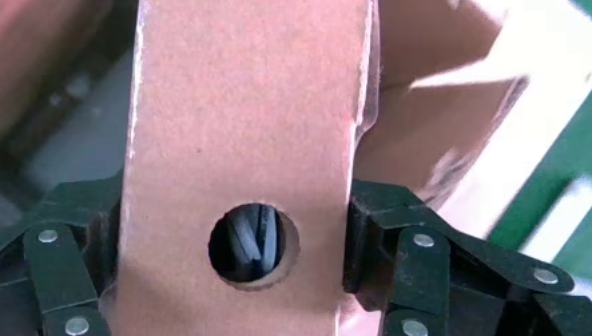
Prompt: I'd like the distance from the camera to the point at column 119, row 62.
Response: The point at column 119, row 62 sits about 0.545 metres away.

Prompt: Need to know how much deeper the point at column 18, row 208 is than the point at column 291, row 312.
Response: Roughly 0.310 metres.

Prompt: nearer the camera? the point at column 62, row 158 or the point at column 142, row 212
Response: The point at column 142, row 212 is closer.

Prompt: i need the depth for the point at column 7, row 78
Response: Its depth is about 0.449 metres.

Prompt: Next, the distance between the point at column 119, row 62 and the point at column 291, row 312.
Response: Estimated: 0.466 metres.

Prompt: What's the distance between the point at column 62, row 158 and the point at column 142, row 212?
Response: approx 0.456 metres

